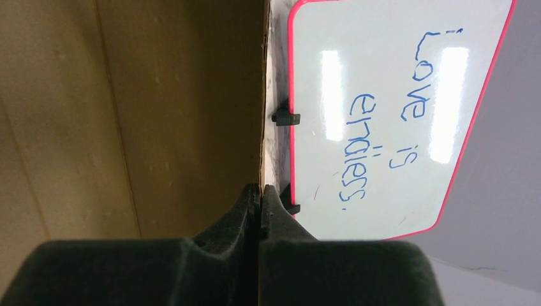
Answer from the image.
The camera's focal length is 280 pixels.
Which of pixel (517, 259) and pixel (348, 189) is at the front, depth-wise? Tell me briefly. Should be pixel (348, 189).
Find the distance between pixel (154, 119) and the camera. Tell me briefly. The camera is 191 millimeters from pixel (154, 119).
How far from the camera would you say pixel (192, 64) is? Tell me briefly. Approximately 175 millimeters.
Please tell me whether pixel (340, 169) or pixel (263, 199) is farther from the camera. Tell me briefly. Pixel (340, 169) is farther.
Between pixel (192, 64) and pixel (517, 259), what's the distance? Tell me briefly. Approximately 773 millimeters.
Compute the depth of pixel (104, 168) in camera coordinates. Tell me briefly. Depth: 185 millimeters.
